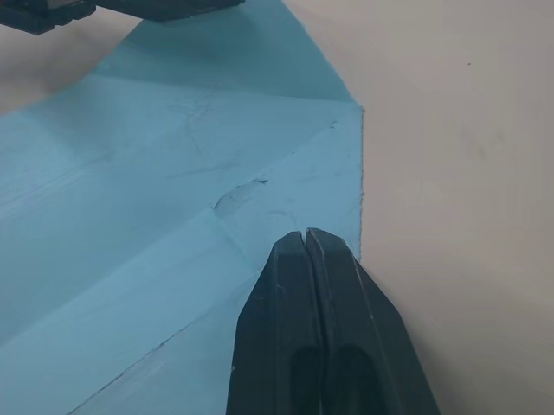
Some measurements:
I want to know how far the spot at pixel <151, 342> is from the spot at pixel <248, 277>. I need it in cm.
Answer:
Around 3.0 centimeters
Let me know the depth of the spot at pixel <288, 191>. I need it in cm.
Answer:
Around 10.7 centimeters
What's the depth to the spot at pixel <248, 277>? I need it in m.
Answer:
Around 0.094 meters
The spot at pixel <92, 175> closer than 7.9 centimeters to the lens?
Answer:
No
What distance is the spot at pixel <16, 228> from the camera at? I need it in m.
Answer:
Around 0.108 meters
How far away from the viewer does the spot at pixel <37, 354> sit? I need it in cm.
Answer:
Around 8.7 centimeters
